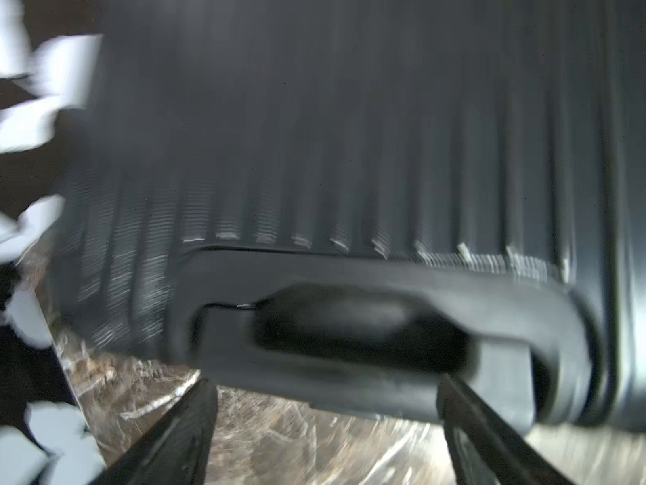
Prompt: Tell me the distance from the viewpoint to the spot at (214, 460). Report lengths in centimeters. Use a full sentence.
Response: The estimated depth of the spot at (214, 460) from the camera is 34.7 cm.

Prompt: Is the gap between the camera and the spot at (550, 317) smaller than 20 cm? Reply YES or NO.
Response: YES

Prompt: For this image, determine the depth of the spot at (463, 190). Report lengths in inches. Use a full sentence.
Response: Along the camera's viewing axis, the spot at (463, 190) is 5.0 in out.

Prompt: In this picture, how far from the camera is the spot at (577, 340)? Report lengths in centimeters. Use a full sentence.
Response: Relative to the camera, the spot at (577, 340) sits at a depth of 11.4 cm.

